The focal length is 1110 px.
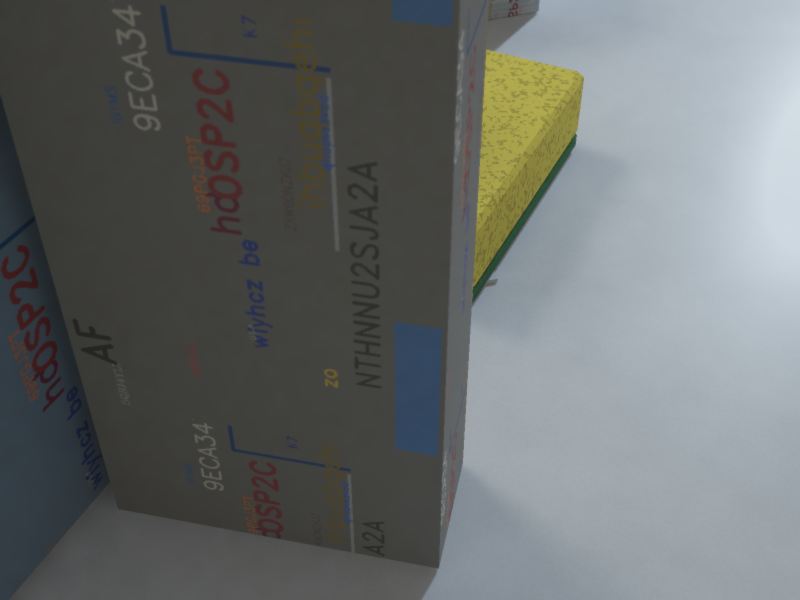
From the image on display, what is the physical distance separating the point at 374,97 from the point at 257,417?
9.9 cm

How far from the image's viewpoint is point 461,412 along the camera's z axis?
294 millimetres

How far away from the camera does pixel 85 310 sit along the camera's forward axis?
257mm

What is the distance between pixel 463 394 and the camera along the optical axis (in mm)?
292

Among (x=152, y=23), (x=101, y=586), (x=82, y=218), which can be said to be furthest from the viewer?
(x=101, y=586)

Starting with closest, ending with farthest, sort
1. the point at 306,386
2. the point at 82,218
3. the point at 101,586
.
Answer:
the point at 82,218, the point at 306,386, the point at 101,586

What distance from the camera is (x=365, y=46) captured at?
19.4 centimetres

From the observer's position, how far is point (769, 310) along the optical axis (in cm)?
37.0

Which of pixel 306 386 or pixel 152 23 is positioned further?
pixel 306 386

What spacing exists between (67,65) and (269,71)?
4.1 cm

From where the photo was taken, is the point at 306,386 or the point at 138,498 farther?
the point at 138,498

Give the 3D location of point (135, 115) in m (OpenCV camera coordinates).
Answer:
(-0.052, -0.036, 0.215)

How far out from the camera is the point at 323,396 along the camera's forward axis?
0.848 ft

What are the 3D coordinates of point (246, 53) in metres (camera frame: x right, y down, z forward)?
(-0.028, -0.045, 0.200)

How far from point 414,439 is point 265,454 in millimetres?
41

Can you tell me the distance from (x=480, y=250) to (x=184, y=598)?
0.144m

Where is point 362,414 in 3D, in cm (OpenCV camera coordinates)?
(-0.9, 2.7, 26.0)

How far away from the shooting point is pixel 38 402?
273 millimetres

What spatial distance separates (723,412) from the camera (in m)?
0.337

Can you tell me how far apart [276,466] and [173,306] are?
55mm

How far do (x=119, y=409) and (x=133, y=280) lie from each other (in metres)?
0.047

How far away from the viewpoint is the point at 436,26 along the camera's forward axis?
18.8cm

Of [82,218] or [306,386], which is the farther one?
[306,386]
